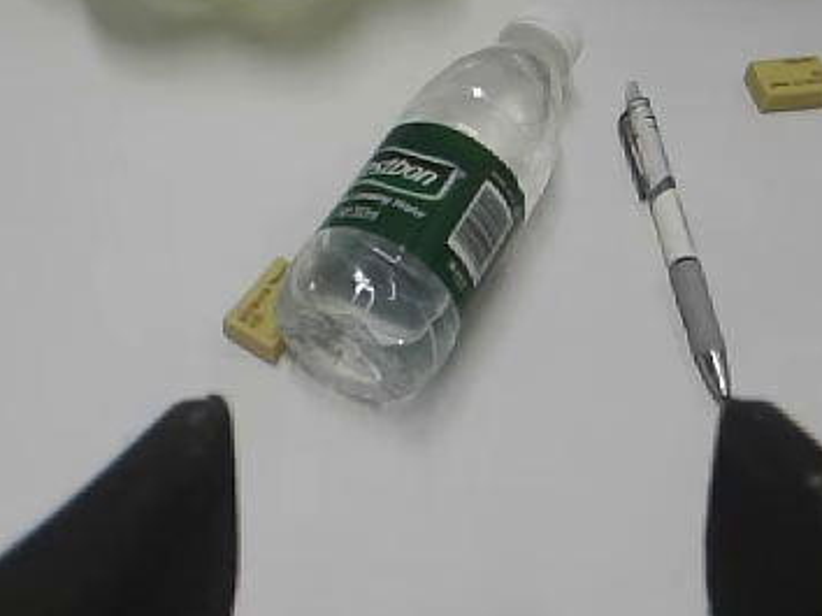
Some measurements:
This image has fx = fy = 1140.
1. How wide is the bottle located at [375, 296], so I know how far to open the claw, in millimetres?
About 53 millimetres.
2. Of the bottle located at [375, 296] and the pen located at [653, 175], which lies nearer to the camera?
The bottle.
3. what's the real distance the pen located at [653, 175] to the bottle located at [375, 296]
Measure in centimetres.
About 14.6 centimetres.
